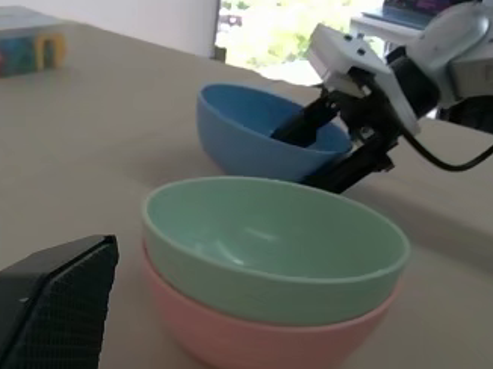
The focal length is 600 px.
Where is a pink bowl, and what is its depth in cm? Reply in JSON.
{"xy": [245, 350], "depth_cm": 26.4}
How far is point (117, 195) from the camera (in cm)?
44.7
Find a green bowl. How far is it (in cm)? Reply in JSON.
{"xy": [269, 251], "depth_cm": 36.8}
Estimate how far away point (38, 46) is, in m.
0.702
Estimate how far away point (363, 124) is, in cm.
43.8
